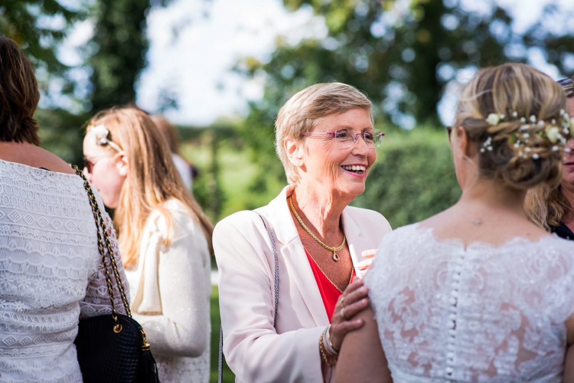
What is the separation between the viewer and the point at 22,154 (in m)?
2.75

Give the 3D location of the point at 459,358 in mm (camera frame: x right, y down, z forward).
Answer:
(532, 513, 1907)

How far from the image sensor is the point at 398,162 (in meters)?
12.0

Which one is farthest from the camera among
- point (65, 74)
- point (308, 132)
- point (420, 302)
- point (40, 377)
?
point (65, 74)

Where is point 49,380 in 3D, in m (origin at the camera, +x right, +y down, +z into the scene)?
(-1.01, 0.81, 2.64)

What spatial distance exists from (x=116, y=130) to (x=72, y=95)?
396 inches

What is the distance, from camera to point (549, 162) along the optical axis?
197cm

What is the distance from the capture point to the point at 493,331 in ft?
6.16

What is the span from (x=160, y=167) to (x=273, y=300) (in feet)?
5.21

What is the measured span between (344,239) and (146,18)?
11946 mm

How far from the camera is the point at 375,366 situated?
211 centimetres

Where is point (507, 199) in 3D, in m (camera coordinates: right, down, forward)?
(0.72, 0.02, 2.02)

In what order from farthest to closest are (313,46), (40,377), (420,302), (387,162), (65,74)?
(313,46) → (387,162) → (65,74) → (40,377) → (420,302)

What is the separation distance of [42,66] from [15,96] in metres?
3.35

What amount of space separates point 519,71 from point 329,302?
4.91 ft

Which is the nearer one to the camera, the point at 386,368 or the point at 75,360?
the point at 386,368

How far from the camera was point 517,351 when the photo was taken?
187 cm

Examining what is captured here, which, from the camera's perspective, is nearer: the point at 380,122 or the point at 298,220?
the point at 298,220

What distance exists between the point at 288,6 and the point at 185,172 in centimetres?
965

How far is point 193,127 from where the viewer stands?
19172 mm

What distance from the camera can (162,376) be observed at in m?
3.85

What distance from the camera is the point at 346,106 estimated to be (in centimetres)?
315

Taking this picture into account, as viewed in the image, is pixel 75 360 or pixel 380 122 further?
pixel 380 122
